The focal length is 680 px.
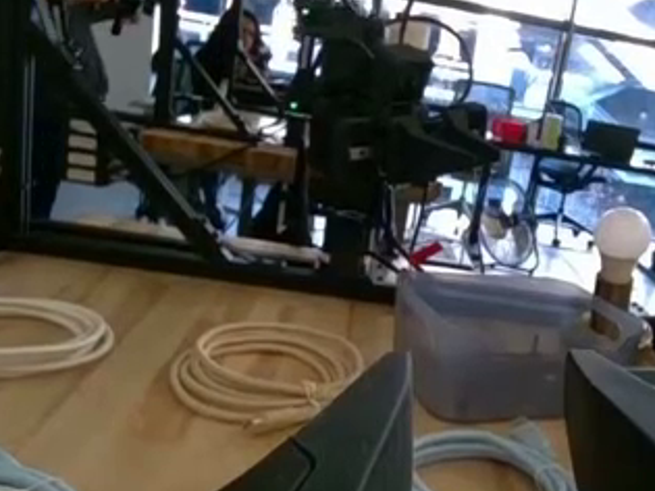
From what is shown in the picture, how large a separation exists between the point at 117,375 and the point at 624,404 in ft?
1.65

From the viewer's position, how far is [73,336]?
1.957 ft

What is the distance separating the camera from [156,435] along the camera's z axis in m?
0.46

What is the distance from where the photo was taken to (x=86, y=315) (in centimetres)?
61.2

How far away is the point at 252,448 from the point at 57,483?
0.12m

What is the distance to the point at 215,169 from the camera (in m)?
1.68

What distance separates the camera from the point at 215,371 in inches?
21.72

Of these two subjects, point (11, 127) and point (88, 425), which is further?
point (11, 127)

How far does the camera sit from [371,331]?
683mm

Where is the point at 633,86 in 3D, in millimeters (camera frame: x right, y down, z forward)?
(1969, -1036, 4155)

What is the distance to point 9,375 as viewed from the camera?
1.710ft

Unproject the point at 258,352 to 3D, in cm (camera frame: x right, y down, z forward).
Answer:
(-5.8, 9.5, 61.2)

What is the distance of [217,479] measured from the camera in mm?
422

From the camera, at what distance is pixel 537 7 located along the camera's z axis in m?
4.17

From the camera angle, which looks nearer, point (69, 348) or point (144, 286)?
point (69, 348)

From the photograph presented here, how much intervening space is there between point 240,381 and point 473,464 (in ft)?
0.63

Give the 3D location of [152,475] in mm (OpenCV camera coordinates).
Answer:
(-102, 137, 420)

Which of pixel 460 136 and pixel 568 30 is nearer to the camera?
pixel 460 136

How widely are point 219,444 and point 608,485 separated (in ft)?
1.31

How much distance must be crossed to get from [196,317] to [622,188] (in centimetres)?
378.9

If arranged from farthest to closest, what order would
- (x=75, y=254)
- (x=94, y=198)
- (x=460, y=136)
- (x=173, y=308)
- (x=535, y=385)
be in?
(x=94, y=198)
(x=75, y=254)
(x=173, y=308)
(x=460, y=136)
(x=535, y=385)

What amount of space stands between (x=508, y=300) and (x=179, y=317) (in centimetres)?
30.9

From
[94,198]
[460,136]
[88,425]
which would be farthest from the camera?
[94,198]
